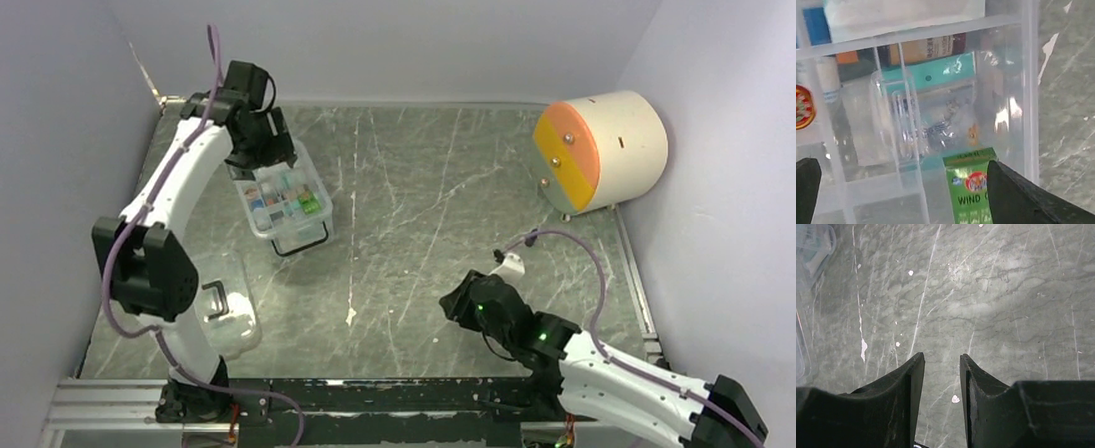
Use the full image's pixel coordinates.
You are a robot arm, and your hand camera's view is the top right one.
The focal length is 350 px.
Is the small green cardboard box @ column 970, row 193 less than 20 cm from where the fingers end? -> Yes
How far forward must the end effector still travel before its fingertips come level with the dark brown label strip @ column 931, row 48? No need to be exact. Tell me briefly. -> 13 cm or so.
